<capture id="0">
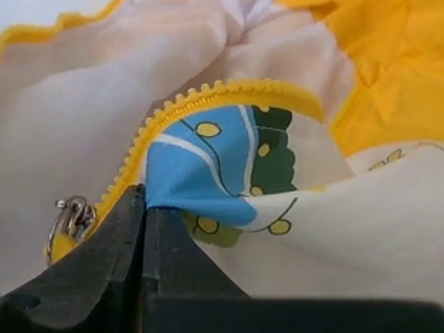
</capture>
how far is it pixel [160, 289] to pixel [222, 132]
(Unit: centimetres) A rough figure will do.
approx. 6 cm
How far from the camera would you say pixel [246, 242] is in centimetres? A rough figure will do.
approx. 14 cm
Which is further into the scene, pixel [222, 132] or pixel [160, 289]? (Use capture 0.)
pixel [222, 132]
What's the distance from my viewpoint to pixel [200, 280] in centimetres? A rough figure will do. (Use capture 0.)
approx. 9 cm
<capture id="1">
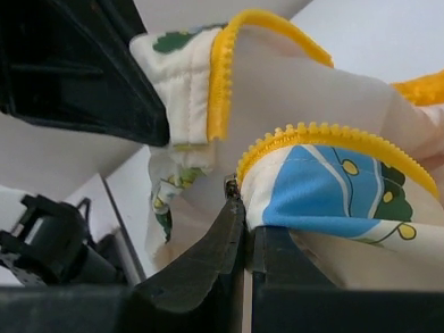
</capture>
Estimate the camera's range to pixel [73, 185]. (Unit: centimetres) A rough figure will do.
approx. 82 cm
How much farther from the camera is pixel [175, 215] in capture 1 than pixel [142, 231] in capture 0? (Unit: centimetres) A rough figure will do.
7 cm
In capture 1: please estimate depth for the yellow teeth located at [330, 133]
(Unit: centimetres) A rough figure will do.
approx. 13 cm
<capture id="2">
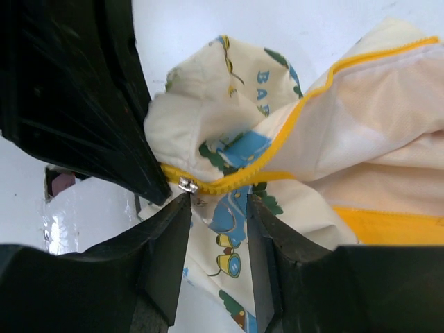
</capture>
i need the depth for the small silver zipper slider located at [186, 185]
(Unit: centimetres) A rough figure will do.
approx. 14 cm
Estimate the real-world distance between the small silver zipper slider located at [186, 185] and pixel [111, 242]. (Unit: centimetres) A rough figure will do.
approx. 6 cm
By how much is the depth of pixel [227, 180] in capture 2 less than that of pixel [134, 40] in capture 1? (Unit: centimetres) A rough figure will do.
3 cm
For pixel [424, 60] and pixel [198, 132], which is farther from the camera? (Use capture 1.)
pixel [424, 60]
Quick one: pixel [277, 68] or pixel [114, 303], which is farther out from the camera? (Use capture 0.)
pixel [277, 68]
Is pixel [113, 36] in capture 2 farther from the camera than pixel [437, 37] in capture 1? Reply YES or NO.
NO
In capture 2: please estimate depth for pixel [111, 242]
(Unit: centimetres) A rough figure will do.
approx. 8 cm
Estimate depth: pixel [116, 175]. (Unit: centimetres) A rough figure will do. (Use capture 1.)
approx. 80 cm
